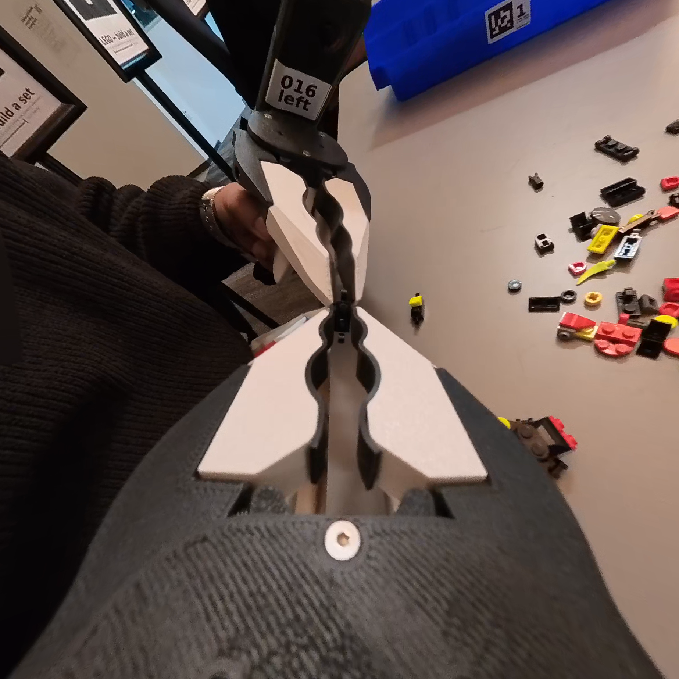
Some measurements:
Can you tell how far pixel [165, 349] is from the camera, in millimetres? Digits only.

260

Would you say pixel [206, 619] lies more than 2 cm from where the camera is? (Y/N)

Y

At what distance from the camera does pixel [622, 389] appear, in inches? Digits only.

5.6

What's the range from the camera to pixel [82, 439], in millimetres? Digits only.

200

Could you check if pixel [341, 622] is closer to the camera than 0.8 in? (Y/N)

N

